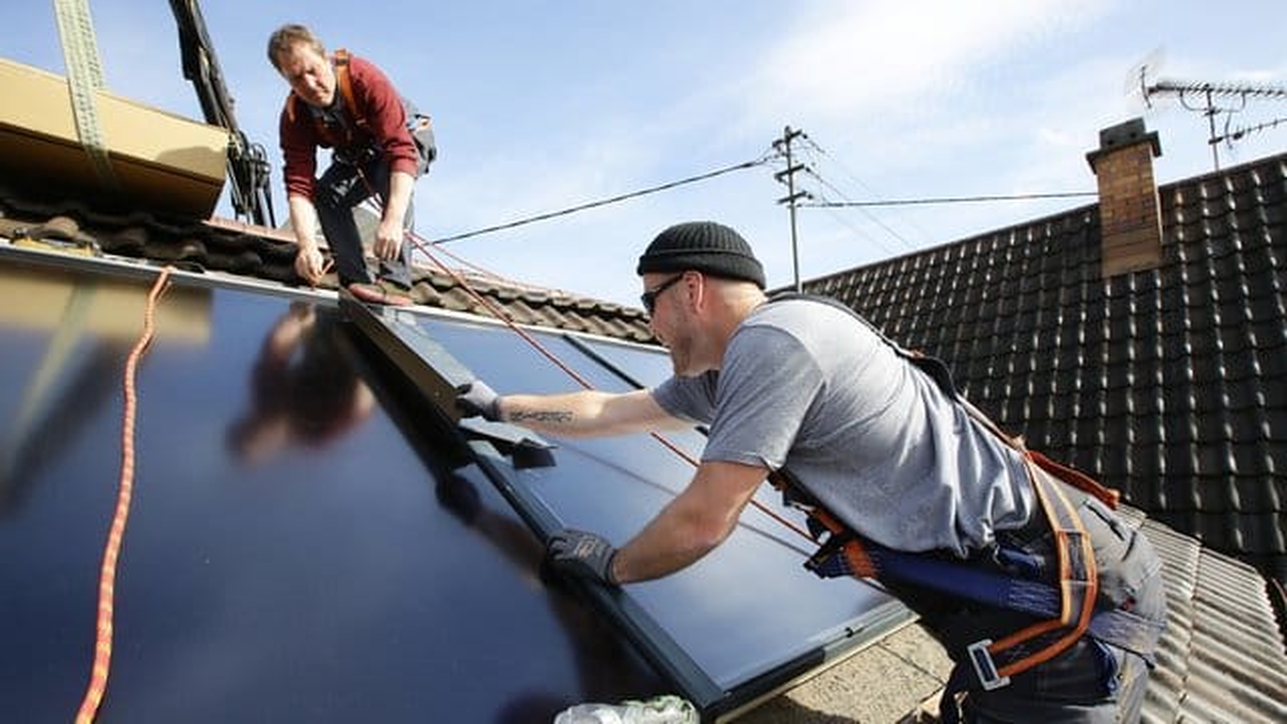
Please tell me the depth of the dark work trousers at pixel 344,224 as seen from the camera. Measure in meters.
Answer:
Roughly 2.810 meters
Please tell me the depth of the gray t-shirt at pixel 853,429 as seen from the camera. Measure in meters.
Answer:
Roughly 1.466 meters
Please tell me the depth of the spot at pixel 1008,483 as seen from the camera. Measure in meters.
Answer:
Roughly 1.500 meters
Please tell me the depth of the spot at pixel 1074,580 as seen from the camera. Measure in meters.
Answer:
Roughly 1.438 meters
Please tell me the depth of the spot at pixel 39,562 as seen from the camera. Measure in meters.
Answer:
Roughly 1.211 meters
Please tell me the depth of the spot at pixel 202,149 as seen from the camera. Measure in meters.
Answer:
Roughly 3.026 meters
